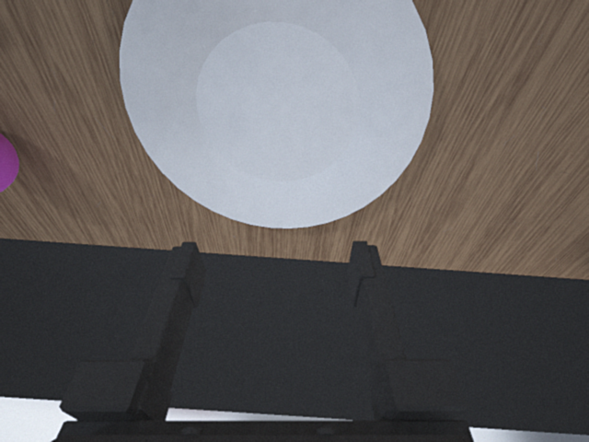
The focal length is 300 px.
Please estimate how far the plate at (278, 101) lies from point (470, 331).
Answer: about 251.0 cm
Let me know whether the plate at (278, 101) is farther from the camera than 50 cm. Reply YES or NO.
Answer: NO
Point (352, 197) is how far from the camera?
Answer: about 24.7 cm
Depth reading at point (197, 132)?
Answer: about 22.1 cm
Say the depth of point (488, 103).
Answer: about 20.4 cm
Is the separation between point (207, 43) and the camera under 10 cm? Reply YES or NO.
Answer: NO
